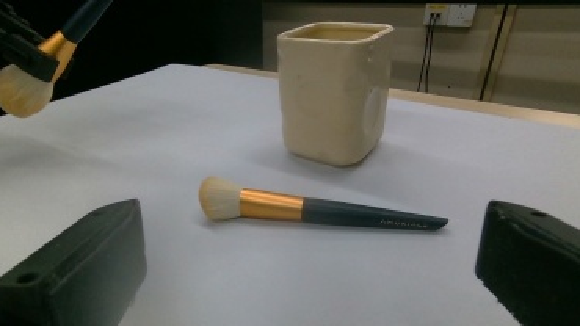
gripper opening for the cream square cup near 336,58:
9.3 cm
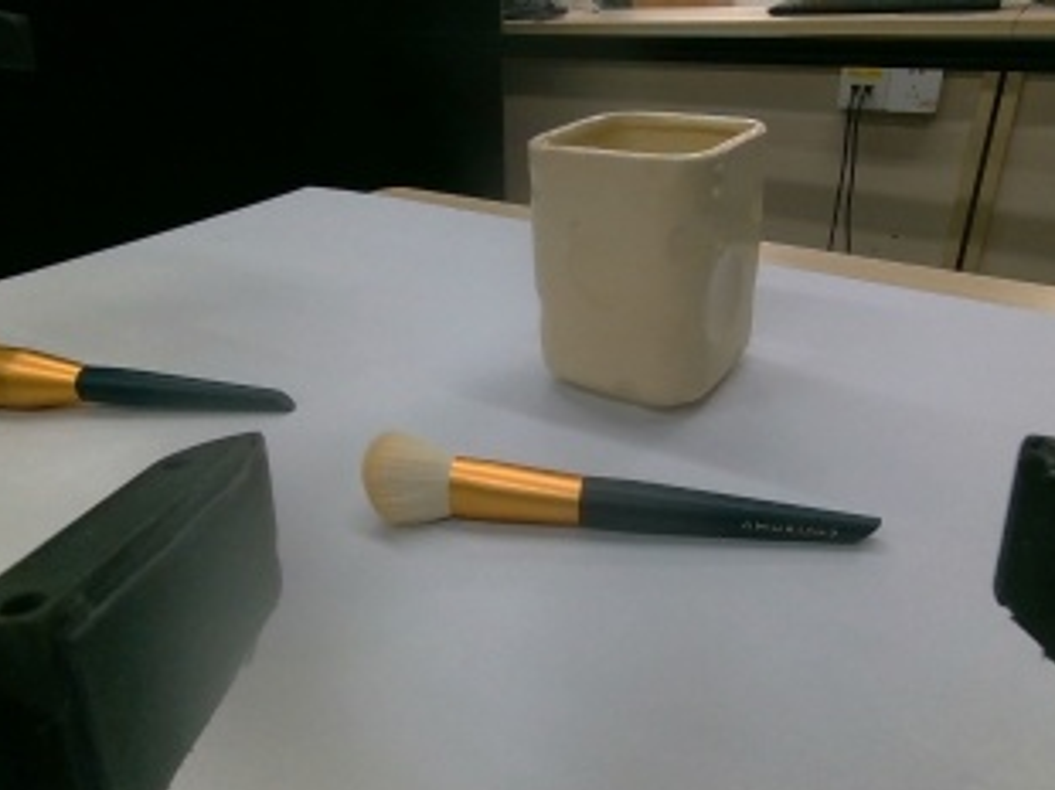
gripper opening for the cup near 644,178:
9.5 cm
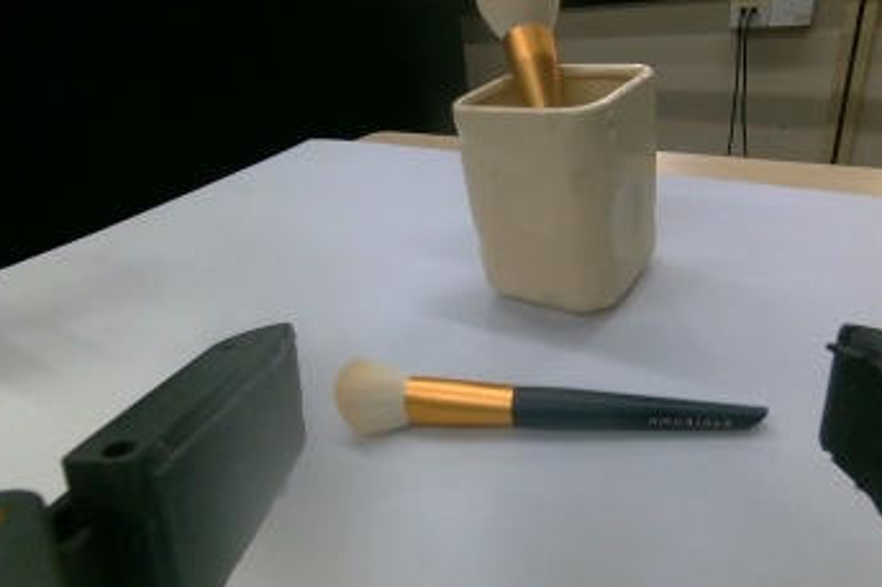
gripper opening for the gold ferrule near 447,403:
1.7 cm
